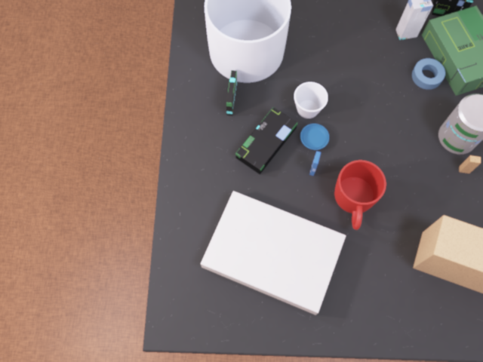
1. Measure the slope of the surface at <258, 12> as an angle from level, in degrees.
88°
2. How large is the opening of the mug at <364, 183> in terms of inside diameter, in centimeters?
7.7 cm
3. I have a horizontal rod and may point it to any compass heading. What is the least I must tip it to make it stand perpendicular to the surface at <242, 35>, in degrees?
90°
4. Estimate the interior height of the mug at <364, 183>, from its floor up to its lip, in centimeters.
6.5 cm
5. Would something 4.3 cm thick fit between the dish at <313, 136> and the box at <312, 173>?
no
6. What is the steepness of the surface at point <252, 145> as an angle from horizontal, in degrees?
0°
